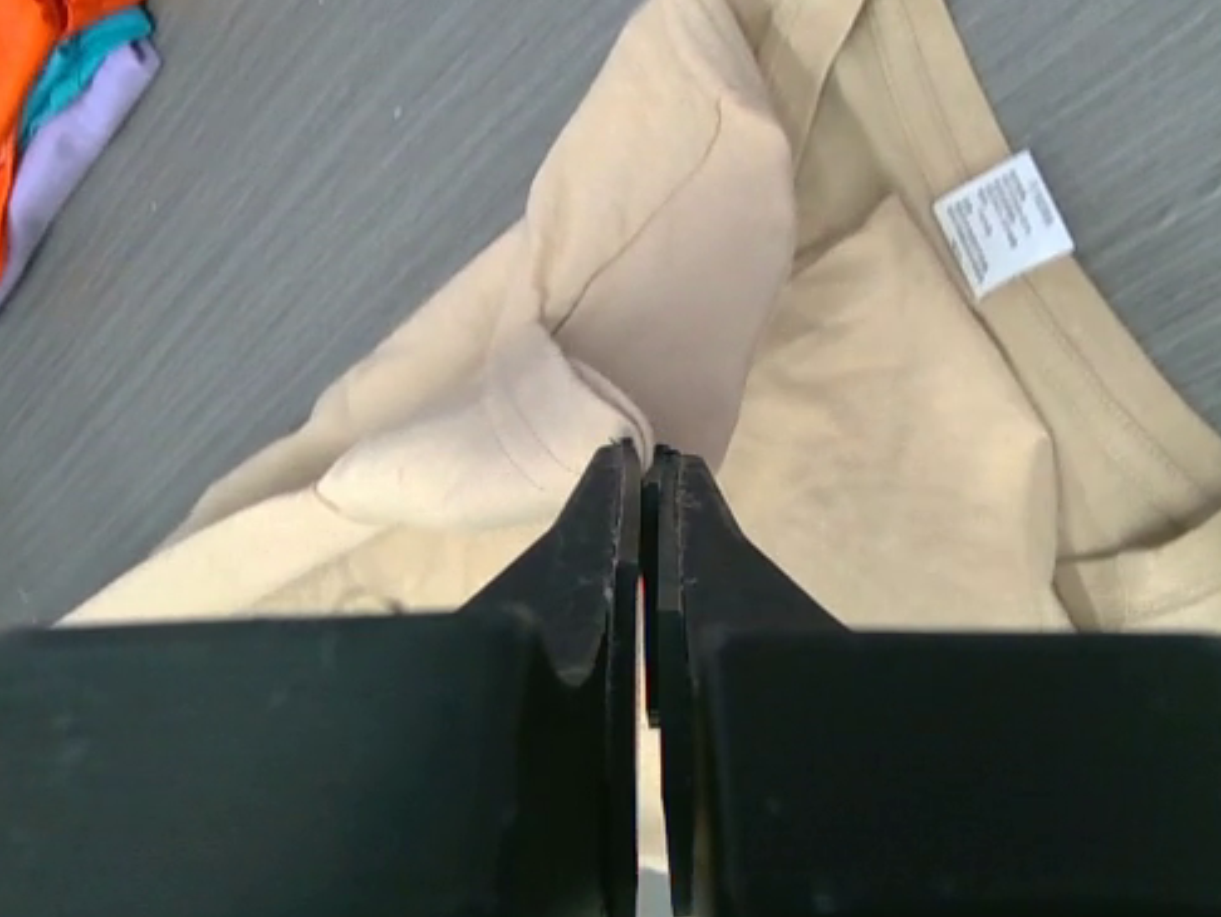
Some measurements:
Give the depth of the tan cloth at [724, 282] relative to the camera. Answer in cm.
Depth: 26.8 cm.
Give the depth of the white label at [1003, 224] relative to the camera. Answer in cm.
Depth: 26.9 cm.
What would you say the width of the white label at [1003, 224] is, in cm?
2.9 cm or so.
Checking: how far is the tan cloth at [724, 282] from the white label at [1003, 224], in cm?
7.8 cm
